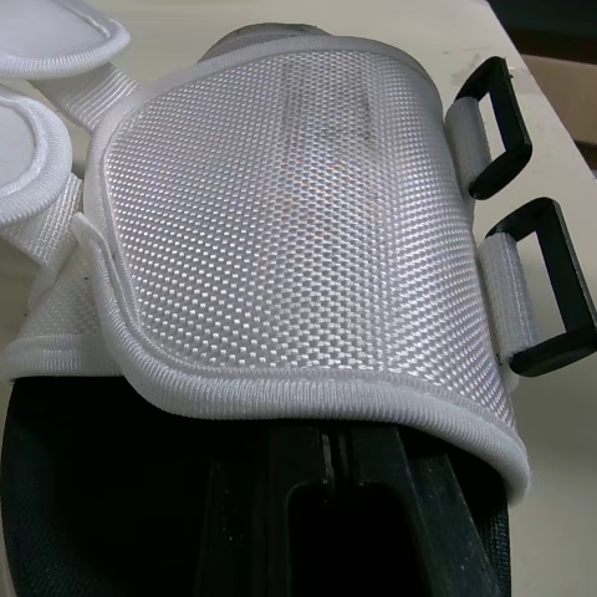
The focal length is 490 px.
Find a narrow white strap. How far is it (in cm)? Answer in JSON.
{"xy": [85, 96], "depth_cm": 12.5}
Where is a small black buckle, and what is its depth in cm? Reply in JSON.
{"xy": [539, 217], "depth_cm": 9.3}
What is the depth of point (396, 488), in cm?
5.8
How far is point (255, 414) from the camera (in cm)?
6.5
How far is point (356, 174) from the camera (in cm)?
9.3
